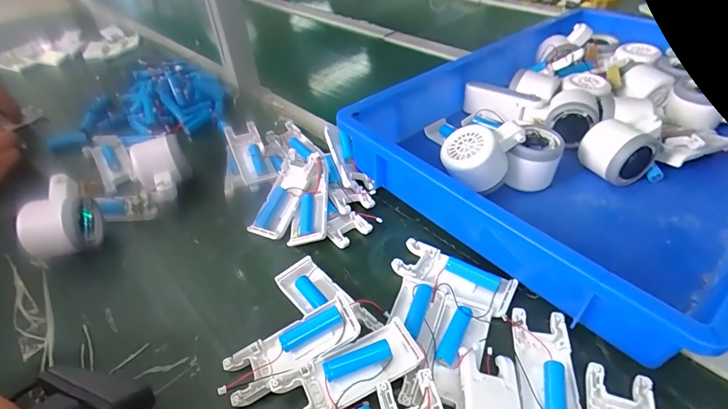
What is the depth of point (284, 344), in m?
0.289
